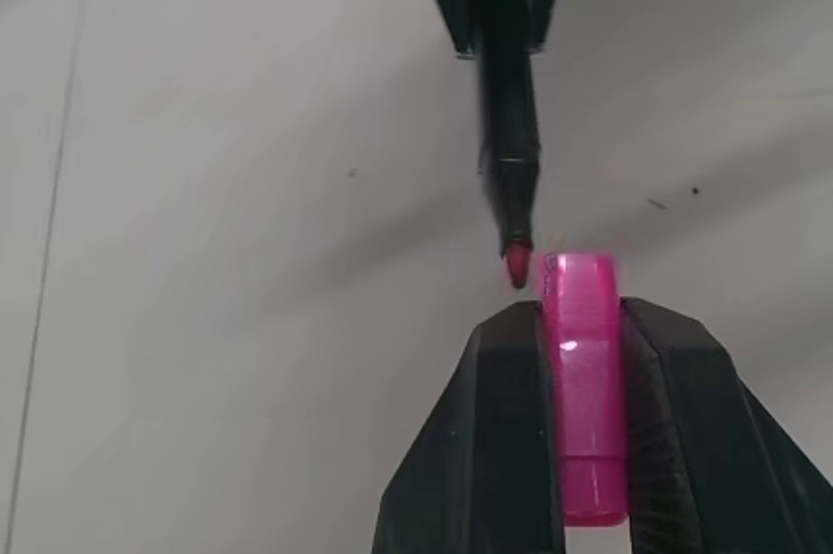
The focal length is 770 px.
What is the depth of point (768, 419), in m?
0.07
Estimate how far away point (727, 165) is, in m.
0.19
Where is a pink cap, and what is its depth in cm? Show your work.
Location: (582, 382)
Edge pixels: (576, 255), (603, 525)
Apparent span = sqrt((603 - 576)**2 + (525 - 255)**2) = 271 px
Physical span ~ 3.3 cm
Depth = focal length * physical span / apparent span = 770 * 3.3 / 271 = 9.4 cm
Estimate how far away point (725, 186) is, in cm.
18.7
